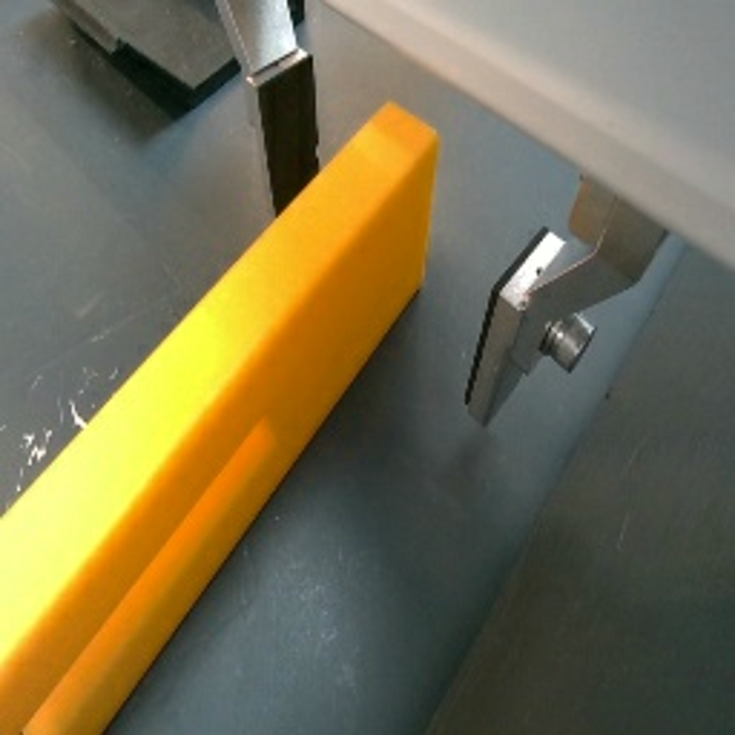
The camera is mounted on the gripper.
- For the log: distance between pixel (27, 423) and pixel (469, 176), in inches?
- They're about 7 inches apart.
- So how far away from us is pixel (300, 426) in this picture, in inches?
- 5 inches, roughly.
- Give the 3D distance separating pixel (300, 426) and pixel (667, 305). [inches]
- 5 inches
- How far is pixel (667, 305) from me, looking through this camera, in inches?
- Depth: 6 inches.
